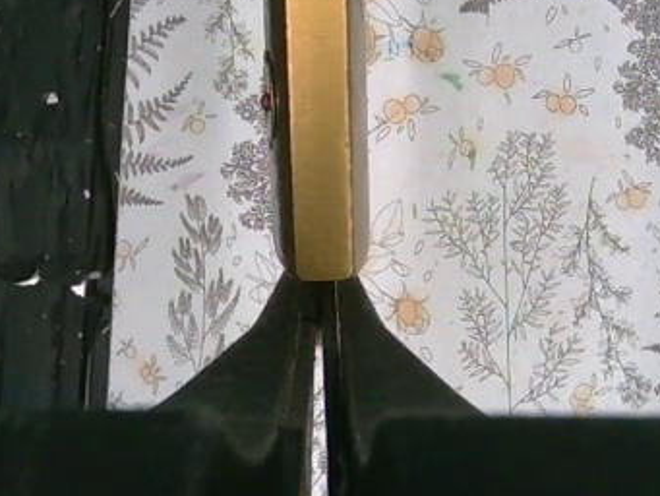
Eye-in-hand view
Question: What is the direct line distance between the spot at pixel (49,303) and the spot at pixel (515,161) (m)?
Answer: About 0.251 metres.

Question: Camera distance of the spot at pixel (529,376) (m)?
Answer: About 0.400 metres.

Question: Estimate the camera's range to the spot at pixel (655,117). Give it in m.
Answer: About 0.396 metres.

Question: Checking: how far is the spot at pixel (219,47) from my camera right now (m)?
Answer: About 0.386 metres.

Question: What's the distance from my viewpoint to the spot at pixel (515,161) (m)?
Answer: About 0.394 metres.

